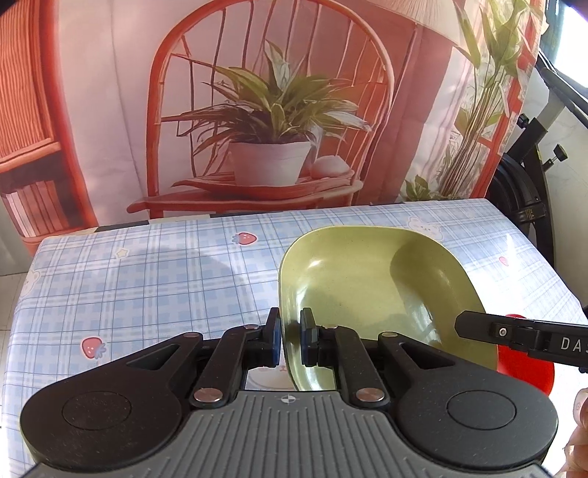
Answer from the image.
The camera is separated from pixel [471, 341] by 15cm.
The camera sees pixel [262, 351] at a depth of 10cm.
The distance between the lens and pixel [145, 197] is 42cm.
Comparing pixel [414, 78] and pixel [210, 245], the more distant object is pixel [414, 78].
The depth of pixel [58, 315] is 22cm.
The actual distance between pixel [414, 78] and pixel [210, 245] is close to 46cm.
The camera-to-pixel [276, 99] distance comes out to 37cm.
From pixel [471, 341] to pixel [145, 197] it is 49cm.
